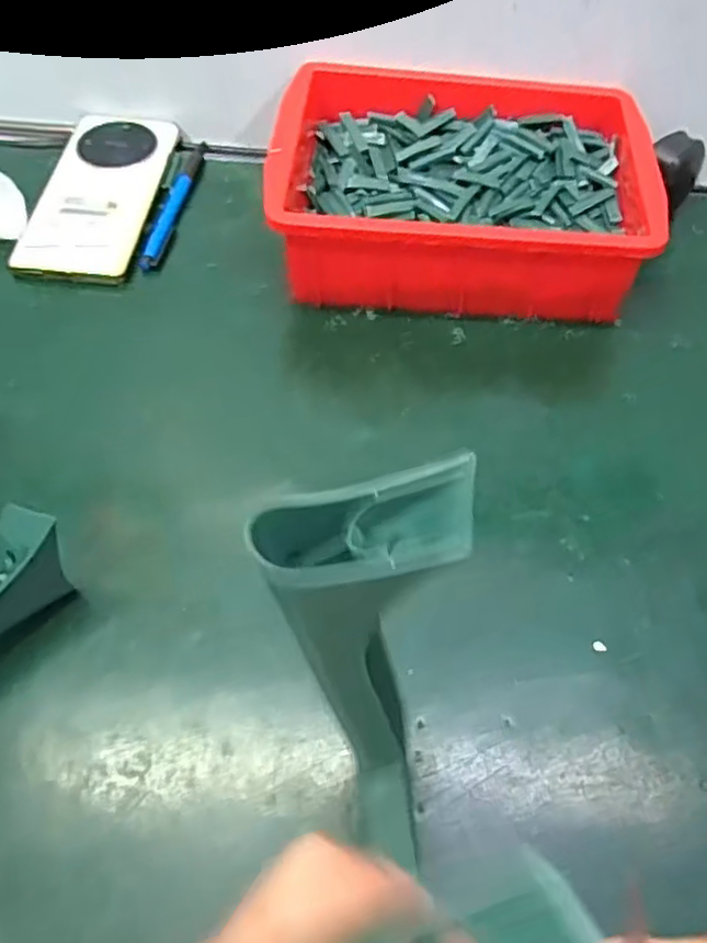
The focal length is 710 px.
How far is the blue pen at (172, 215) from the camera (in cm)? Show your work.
Edge pixels: (198, 144), (145, 272)
Actual span across the view: about 10.1 cm
Span in the image = sqrt((198 - 145)^2 + (272 - 144)^2) = 139 px
Depth = focal length * actual span / span in the image = 710 * 10.1 / 139 = 51.6 cm
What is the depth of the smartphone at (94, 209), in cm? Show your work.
Edge pixels: (126, 118), (64, 277)
Actual span across the view: about 12.1 cm
Span in the image = sqrt((126 - 64)^2 + (277 - 118)^2) = 171 px
Depth = focal length * actual span / span in the image = 710 * 12.1 / 171 = 50.2 cm
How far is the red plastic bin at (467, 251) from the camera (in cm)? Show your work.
Edge pixels: (263, 181), (668, 205)
Actual span across the view: about 28.4 cm
Span in the image = sqrt((668 - 263)^2 + (205 - 181)^2) = 406 px
Depth = focal length * actual span / span in the image = 710 * 28.4 / 406 = 49.7 cm
